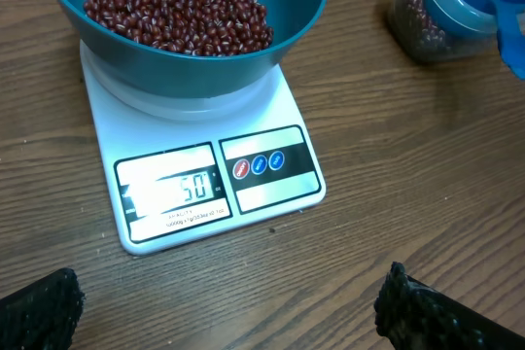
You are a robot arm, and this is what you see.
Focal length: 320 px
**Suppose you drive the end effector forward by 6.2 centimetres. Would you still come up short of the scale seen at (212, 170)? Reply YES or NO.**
YES

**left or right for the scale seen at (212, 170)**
left

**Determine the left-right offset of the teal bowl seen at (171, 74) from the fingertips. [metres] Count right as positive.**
-0.033

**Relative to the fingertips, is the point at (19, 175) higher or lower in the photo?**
higher

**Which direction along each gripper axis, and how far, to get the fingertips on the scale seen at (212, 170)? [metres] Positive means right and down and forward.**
-0.016, 0.022, 0.130

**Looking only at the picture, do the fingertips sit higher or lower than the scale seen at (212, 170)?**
lower

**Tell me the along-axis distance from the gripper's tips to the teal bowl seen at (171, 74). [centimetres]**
10.0

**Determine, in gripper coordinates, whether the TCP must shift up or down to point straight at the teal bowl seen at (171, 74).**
up

